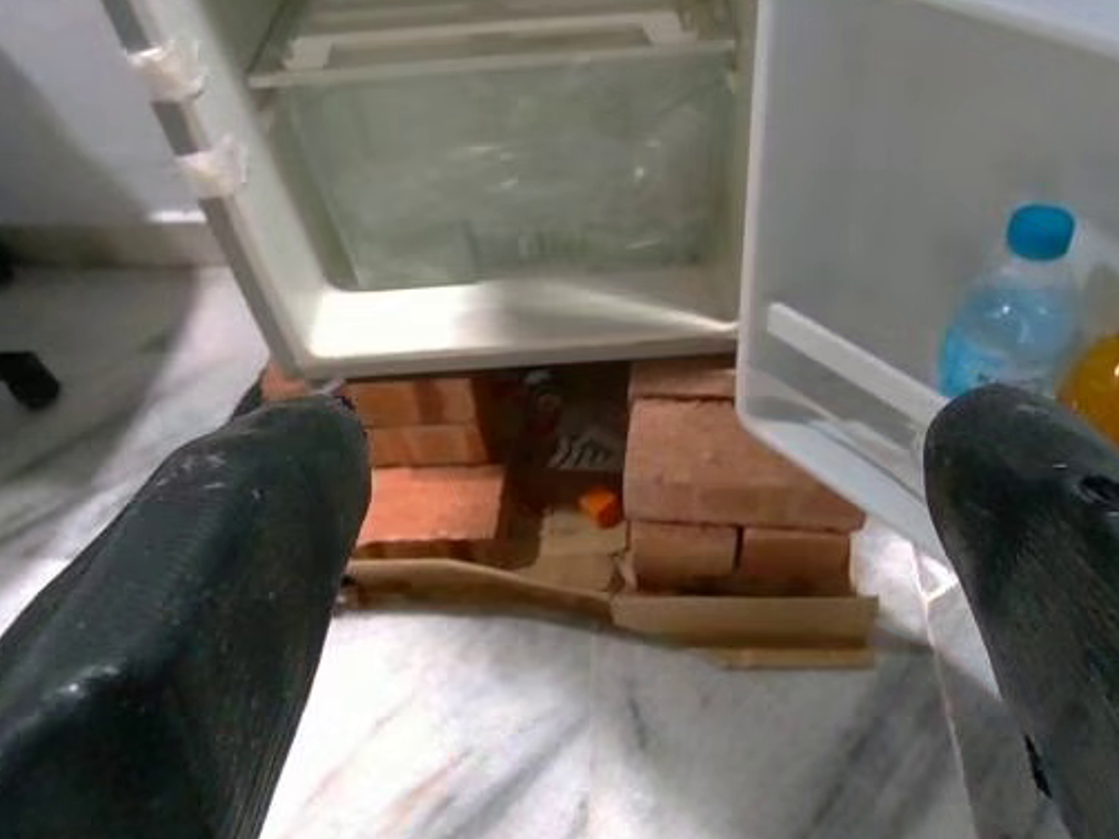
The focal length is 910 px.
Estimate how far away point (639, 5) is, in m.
0.657
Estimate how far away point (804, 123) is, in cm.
46.5
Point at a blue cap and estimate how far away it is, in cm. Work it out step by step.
Position in the image: (1042, 228)
Edges: (1036, 260), (1044, 205)
Size in pixels = sqrt((1044 - 1036)**2 + (260 - 205)**2) = 56 px
True size ~ 2.6 cm
Depth = focal length * true size / size in pixels = 910 * 2.6 / 56 = 42.2 cm
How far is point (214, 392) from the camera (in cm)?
112.2
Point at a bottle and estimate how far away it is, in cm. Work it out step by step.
Position in the image: (1013, 330)
Edges: (975, 287), (1075, 335)
Size in pixels = sqrt((1075 - 975)**2 + (335 - 287)**2) = 111 px
True size ~ 5.3 cm
Depth = focal length * true size / size in pixels = 910 * 5.3 / 111 = 43.5 cm
